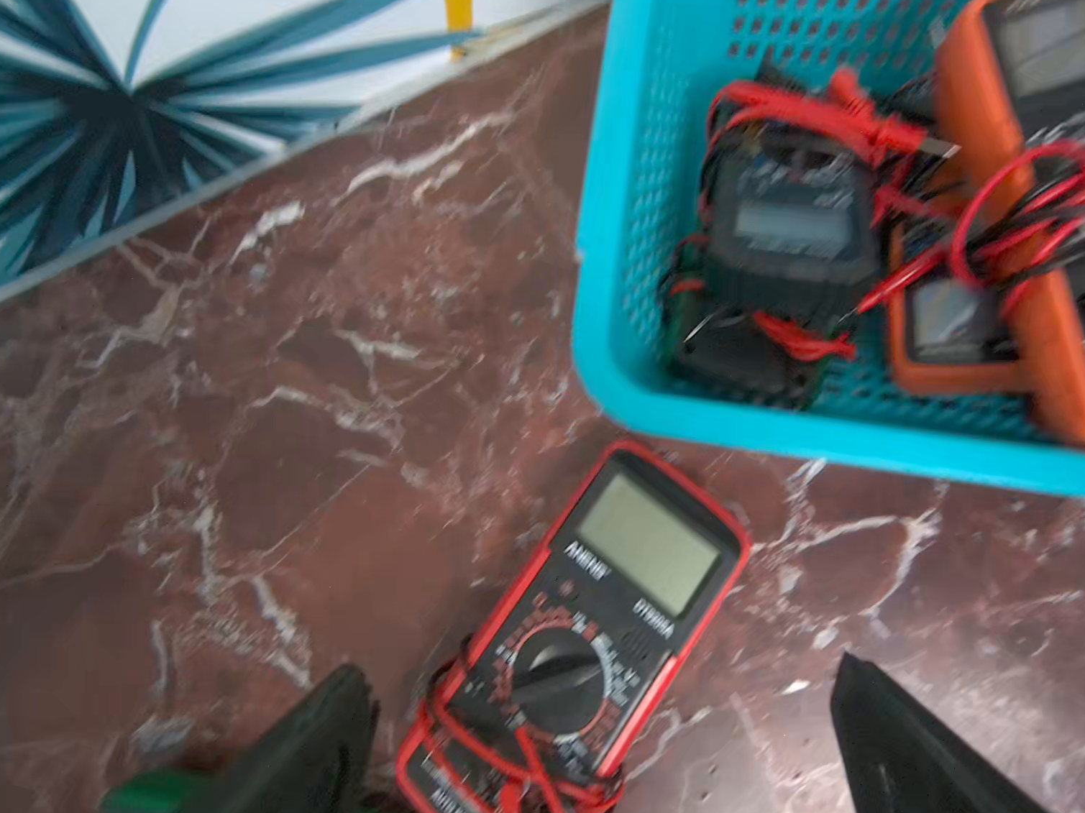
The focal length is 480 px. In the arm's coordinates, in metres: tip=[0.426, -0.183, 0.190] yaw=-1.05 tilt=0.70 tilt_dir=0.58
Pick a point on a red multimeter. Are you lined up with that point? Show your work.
Red multimeter: at (587, 637)
Spot straight below the gripper: (619, 593)
Error right in the image ≈ -0.016 m
Error up in the image ≈ -0.018 m
Image right, in the arm's axes = (cos(yaw), sin(yaw)) = (cos(-1.05), sin(-1.05)) = (0.498, -0.867)
Image up, in the arm's axes = (-sin(yaw), cos(yaw)) = (0.867, 0.498)
Move = error right × image right + error up × image up = -0.016 × (0.498, -0.867) + (-0.018) × (0.867, 0.498) = (-0.024, 0.005) m
Goal = tip + move = (0.426, -0.183) + (-0.024, 0.005) = (0.402, -0.178) m
Distance to move = √((-0.024)² + 0.005²) = 0.025 m
Lined up (within 0.02 m)? 0.025 ≥ 0.02, so no
